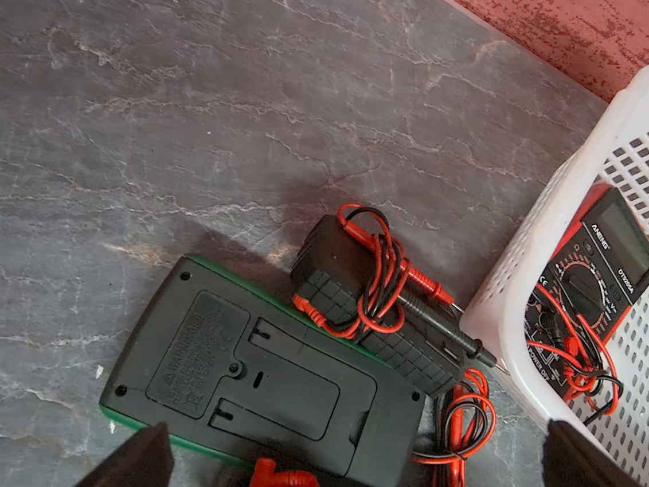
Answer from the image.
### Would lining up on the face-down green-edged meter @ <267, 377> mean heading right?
No.

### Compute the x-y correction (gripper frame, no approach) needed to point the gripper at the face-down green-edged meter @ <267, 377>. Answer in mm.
It's 48 mm left and 79 mm down.

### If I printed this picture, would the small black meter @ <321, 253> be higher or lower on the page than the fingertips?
In the picture, the small black meter @ <321, 253> appears higher than the fingertips.

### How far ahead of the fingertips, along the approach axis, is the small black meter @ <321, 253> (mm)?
Close to 120 mm.

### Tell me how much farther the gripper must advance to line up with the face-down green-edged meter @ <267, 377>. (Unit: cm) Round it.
Estimated 9 cm.

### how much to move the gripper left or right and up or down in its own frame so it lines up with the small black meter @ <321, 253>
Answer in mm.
Go 18 mm left and 22 mm down.

